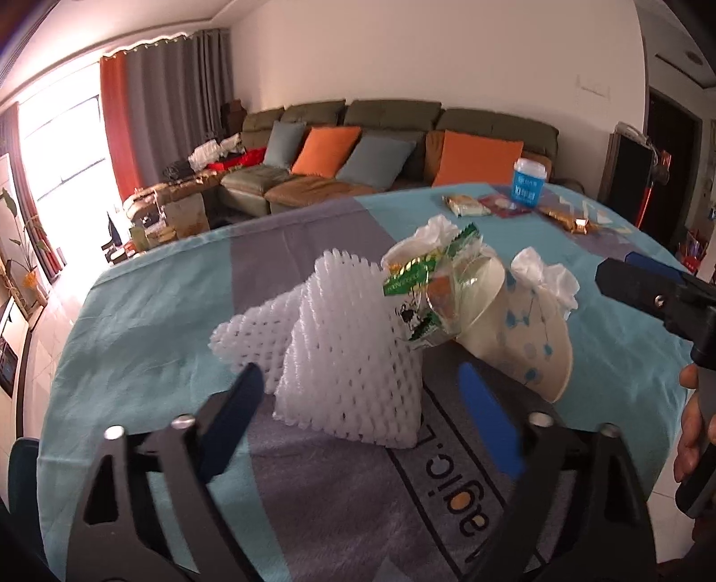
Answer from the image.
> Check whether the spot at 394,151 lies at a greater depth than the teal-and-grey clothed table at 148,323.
Yes
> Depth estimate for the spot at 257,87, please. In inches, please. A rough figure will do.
95 inches
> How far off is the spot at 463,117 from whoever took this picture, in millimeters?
1288 millimeters
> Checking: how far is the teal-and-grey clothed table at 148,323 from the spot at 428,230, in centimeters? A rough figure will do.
28 centimeters
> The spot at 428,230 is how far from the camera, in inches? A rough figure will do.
10 inches
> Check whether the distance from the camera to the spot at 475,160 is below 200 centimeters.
Yes
